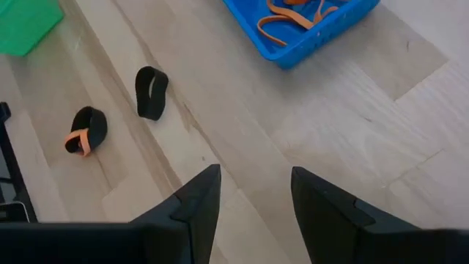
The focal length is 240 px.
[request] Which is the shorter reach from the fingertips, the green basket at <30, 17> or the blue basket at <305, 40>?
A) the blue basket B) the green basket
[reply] A
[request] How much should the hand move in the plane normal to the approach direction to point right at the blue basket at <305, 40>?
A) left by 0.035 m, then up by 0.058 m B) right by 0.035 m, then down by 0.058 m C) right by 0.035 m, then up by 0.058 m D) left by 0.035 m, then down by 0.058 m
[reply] C
